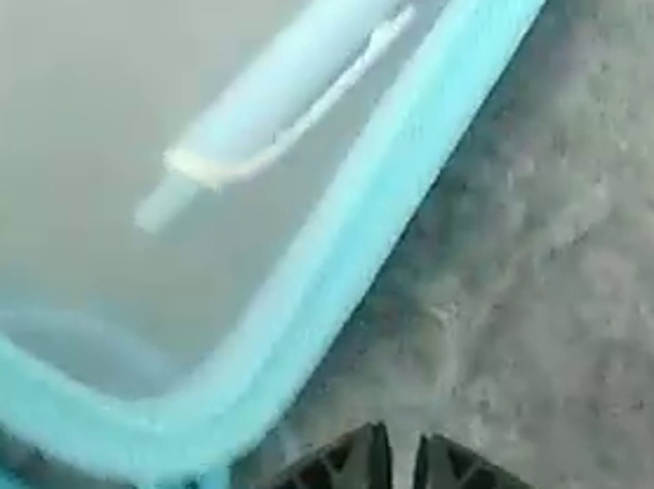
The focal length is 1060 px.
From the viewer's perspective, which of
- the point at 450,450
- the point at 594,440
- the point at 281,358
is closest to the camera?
the point at 450,450

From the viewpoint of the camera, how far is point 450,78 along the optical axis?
6.87 inches

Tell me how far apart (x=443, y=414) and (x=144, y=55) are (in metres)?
0.084

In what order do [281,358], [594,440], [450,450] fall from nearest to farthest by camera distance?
[450,450] → [281,358] → [594,440]

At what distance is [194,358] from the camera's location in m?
0.191

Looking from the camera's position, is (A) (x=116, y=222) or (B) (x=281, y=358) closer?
(B) (x=281, y=358)

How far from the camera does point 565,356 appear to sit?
7.45 inches

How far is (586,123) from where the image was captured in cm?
19.4

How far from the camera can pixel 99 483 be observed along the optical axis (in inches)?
7.44

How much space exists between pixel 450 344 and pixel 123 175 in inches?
2.57

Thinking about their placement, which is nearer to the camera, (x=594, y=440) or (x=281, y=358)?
(x=281, y=358)

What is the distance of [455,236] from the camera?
0.632ft

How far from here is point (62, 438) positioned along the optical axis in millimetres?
155

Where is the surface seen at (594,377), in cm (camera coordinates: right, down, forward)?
(4.9, 2.4, 18.9)

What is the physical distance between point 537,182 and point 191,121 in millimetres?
63

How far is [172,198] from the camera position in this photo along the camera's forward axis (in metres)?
0.196

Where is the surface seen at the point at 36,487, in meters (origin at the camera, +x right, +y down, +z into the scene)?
(-0.049, 0.042, 0.189)

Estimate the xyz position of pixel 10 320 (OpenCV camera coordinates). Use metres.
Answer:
(-0.054, 0.013, 0.192)

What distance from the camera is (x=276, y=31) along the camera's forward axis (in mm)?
199

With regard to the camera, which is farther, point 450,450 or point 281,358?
point 281,358

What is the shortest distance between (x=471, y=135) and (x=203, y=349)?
6.2 centimetres

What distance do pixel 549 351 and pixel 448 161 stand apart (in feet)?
0.130

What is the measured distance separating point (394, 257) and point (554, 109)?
4.1 cm
